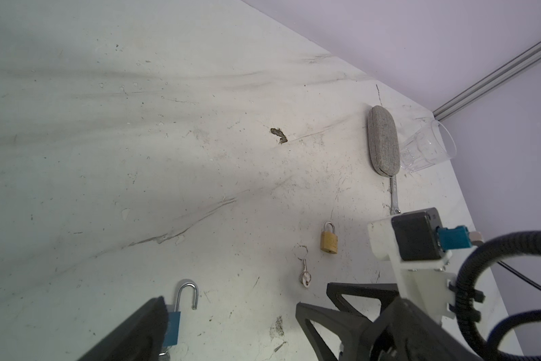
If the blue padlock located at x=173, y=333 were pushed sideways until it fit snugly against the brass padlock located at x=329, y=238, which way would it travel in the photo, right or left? right
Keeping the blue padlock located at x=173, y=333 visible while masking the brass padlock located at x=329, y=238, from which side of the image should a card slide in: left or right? right
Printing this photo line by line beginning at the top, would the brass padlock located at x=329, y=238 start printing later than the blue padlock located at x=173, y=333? no
